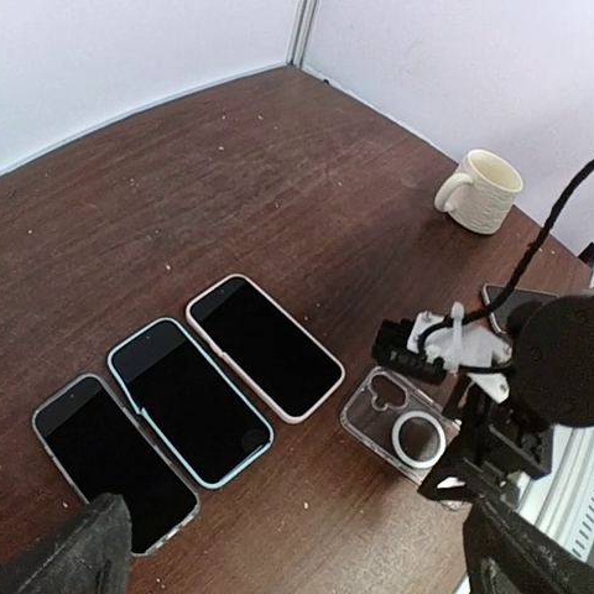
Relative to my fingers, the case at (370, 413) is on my right.
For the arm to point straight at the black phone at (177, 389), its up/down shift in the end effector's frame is 4.5in down.
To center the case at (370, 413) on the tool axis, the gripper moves 2.6in right and 6.0in down.
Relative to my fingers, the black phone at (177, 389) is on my left.
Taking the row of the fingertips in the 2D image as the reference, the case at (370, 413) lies above it.
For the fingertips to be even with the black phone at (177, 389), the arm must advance 8.5in.
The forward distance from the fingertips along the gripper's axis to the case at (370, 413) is 9.3in.
